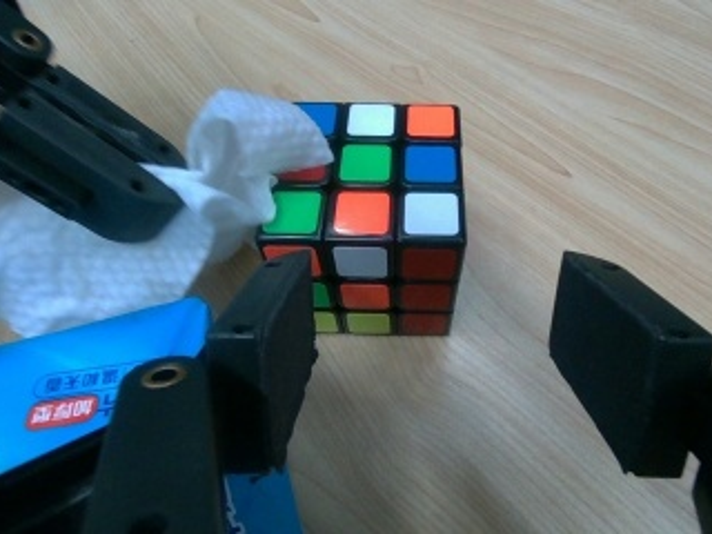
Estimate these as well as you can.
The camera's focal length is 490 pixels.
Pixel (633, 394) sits 7.1 centimeters from the camera.
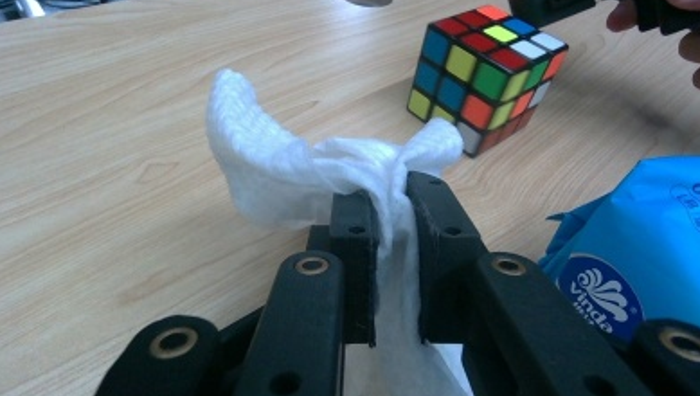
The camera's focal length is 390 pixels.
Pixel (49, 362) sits 13.3 centimeters from the camera.
